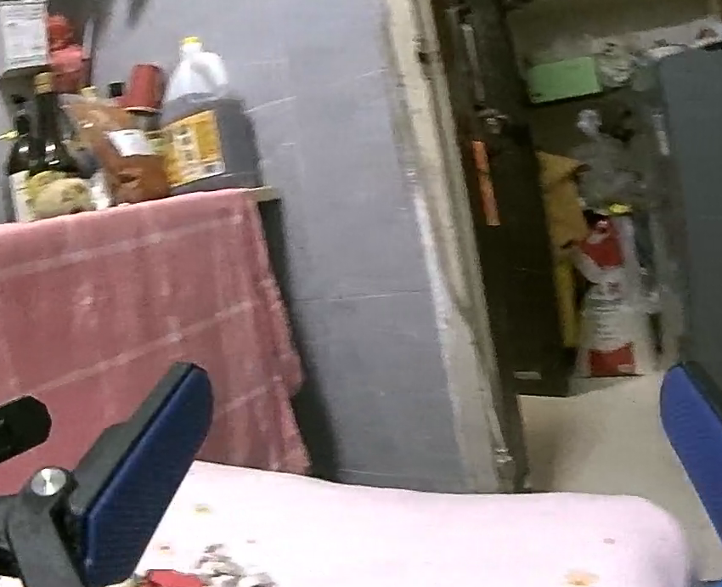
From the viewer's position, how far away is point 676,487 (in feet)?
2.905

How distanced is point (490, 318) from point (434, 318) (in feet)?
0.293

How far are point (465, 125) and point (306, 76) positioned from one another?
24.1 cm

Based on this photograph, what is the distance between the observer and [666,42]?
144.9 centimetres

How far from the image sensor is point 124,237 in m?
0.502

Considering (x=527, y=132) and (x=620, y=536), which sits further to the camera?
(x=527, y=132)

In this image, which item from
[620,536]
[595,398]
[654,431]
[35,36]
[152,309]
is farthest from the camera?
[595,398]

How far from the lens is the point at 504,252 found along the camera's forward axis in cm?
143.5

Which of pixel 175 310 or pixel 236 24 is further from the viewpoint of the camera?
pixel 236 24

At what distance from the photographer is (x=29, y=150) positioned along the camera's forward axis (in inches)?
29.51

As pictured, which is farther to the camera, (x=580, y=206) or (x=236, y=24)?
(x=580, y=206)

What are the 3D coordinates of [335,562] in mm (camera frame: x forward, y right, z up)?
(293, -20, -167)

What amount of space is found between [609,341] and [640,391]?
185 mm

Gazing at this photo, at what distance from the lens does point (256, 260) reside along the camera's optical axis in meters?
0.684

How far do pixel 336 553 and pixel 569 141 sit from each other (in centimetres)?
150.3

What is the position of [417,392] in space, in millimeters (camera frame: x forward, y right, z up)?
(745, 79, -145)

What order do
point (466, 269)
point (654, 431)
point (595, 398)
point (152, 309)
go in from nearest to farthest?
1. point (152, 309)
2. point (466, 269)
3. point (654, 431)
4. point (595, 398)

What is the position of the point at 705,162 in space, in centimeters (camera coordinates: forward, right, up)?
(77.0, 61.7, 22.1)

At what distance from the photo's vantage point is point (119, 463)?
80mm

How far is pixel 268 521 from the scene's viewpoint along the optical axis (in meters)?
0.349

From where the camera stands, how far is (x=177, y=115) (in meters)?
0.711

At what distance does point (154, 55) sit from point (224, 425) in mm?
644

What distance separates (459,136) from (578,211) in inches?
35.91
